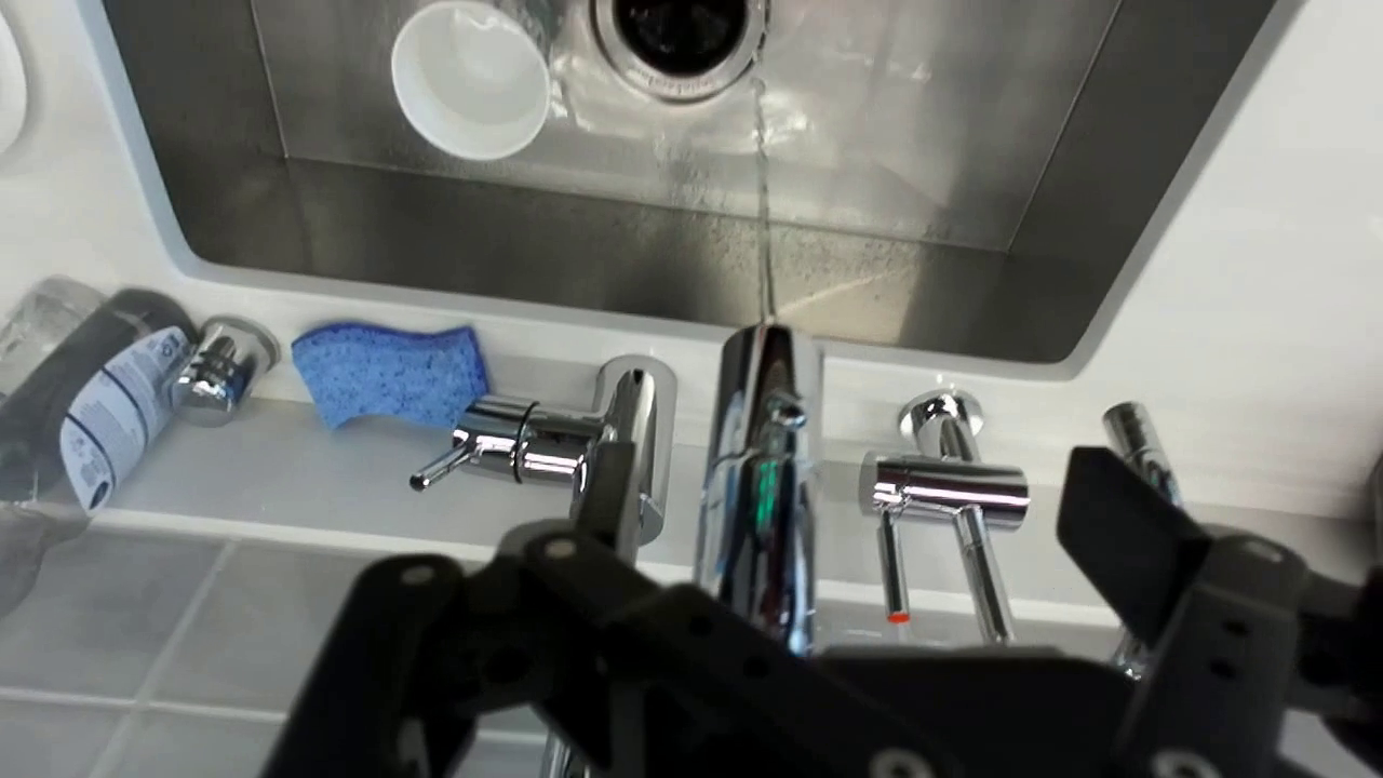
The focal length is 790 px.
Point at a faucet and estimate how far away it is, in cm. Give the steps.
Position in the image: (963, 493)
Endpoints: (860, 504), (1021, 522)
Apparent span = sqrt((1021 - 860)**2 + (522 - 504)**2) = 162 px
Real span ~ 9.5 cm
Depth = focal length * real span / apparent span = 790 * 9.5 / 162 = 46.3 cm
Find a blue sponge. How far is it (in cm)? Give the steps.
Position in the image: (376, 371)
Endpoints: (301, 375), (486, 377)
Apparent span = sqrt((486 - 301)**2 + (377 - 375)**2) = 185 px
Real span ~ 10.8 cm
Depth = focal length * real span / apparent span = 790 * 10.8 / 185 = 46.1 cm
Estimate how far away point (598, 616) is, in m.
0.096
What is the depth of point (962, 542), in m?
0.457
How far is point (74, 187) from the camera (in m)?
0.428
